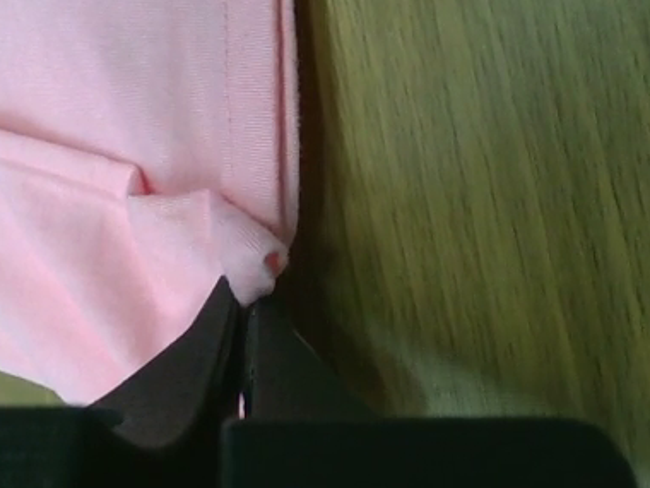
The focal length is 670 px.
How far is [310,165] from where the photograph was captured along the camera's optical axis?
145 millimetres

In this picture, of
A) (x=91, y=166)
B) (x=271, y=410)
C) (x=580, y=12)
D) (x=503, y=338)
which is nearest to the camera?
(x=271, y=410)

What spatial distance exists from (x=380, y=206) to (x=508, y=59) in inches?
1.52

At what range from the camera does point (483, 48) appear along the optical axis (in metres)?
0.119

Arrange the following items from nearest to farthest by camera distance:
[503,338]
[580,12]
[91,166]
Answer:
[580,12] → [503,338] → [91,166]

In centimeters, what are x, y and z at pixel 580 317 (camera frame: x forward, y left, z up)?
(12.3, -4.5, -1.3)

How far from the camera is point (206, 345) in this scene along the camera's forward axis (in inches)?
4.01

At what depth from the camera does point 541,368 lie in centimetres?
12.9

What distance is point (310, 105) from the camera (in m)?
0.141

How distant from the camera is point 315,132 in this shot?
0.142 meters

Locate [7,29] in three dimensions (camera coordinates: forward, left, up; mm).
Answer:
(193, 96, 65)

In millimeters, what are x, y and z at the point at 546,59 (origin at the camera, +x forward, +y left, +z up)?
(114, -37, 31)

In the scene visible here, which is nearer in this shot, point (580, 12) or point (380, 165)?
point (580, 12)

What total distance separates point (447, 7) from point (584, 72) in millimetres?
27

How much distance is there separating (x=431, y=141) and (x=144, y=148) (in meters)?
0.080

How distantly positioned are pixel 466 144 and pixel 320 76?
0.111ft

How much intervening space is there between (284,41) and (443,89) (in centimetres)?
3.6

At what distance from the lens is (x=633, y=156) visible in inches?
4.35

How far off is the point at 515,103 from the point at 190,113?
3.05 inches

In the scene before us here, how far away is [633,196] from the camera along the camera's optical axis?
0.368 ft

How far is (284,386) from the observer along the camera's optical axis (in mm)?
87

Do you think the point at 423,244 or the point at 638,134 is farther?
the point at 423,244

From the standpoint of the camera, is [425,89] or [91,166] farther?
[91,166]
